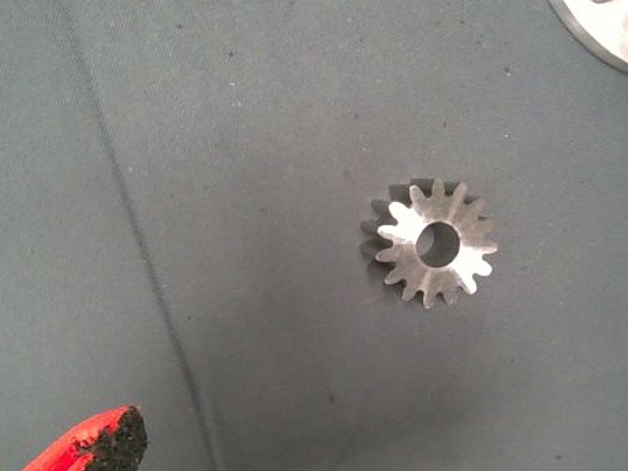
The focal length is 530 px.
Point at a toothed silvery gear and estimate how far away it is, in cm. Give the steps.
Position in the image: (445, 269)
Endpoints: (376, 254), (489, 233)
Span in the image = √((489 - 376)² + (254 - 233)²) = 115 px
True span ≈ 3.6 cm
Depth = focal length · true span / span in the image = 530 · 3.6 / 115 = 16.6 cm
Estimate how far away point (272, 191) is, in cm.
17.4
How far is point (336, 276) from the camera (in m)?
0.185
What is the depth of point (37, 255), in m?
0.163
